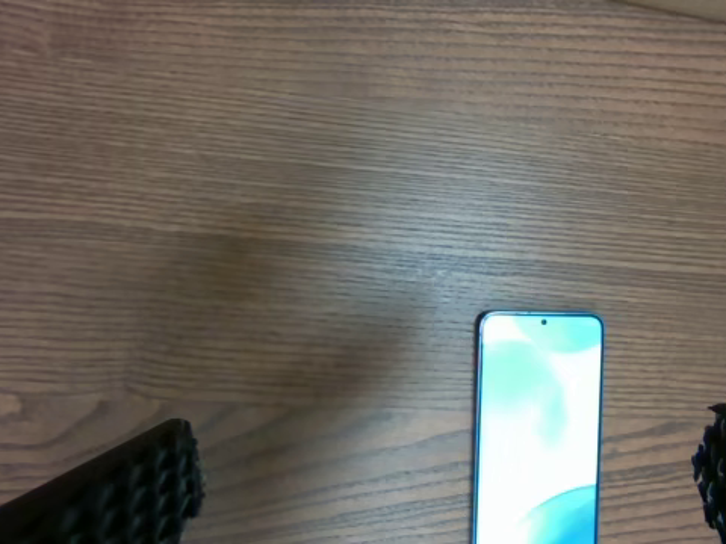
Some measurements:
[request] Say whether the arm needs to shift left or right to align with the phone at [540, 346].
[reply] right
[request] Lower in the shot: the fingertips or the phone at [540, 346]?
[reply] the fingertips
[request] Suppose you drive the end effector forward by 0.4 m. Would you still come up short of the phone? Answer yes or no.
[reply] no
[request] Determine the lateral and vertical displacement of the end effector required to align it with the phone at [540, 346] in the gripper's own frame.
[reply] right 0.060 m and down 0.089 m
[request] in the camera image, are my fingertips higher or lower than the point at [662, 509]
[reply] higher
